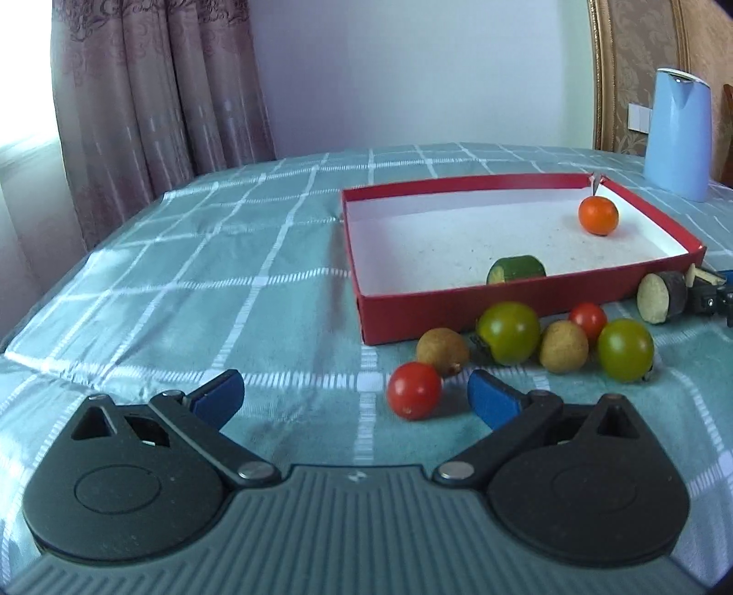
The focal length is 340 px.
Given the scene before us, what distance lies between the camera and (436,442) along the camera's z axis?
0.461 ft

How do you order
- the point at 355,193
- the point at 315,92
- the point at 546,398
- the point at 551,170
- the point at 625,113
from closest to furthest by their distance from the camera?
1. the point at 546,398
2. the point at 355,193
3. the point at 551,170
4. the point at 625,113
5. the point at 315,92

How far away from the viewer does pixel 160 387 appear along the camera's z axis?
18.1cm

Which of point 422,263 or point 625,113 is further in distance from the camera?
point 625,113

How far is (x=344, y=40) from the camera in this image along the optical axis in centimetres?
101.4

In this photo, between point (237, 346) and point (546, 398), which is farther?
point (237, 346)

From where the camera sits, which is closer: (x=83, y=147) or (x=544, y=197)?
(x=544, y=197)

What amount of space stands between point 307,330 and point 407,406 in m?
0.093

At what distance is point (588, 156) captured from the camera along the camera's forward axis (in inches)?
22.77

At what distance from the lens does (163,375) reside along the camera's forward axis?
0.623 ft

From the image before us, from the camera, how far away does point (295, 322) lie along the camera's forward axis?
0.225m

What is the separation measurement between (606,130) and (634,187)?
2.129 feet

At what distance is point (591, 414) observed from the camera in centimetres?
7.1

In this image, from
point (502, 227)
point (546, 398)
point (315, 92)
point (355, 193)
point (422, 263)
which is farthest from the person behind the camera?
point (315, 92)

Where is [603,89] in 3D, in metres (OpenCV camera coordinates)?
(0.791, -0.644, 0.739)

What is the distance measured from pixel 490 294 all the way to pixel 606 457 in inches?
5.30

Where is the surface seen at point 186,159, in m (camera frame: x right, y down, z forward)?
(-0.536, -0.410, 0.922)

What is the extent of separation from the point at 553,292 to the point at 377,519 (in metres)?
0.184

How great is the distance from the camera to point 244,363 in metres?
0.196

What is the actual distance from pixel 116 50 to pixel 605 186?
43.44 inches

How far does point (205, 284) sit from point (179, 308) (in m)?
0.035

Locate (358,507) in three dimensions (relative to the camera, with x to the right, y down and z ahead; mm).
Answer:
(0, 38, 51)

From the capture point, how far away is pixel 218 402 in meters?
0.112
